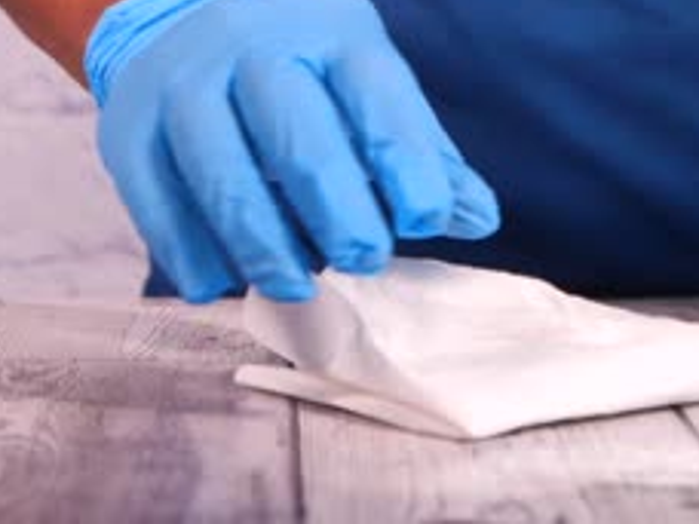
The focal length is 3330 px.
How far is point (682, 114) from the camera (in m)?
1.594
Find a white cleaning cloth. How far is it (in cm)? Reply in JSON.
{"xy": [488, 350], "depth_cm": 134.7}
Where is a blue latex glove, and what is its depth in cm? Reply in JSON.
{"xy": [271, 136], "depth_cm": 126.0}
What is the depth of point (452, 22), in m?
1.591
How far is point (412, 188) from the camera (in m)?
1.257
